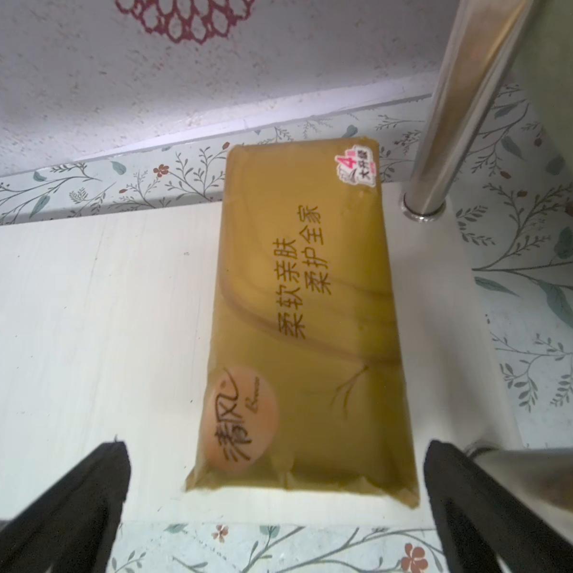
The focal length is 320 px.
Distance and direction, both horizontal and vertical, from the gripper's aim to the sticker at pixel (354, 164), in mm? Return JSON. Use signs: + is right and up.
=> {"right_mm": 37, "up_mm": 66}
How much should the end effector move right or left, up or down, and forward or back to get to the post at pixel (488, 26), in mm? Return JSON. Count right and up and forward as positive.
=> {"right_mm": 84, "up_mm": 116, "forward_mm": 96}
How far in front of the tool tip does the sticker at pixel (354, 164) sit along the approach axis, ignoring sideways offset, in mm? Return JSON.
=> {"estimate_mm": 102}
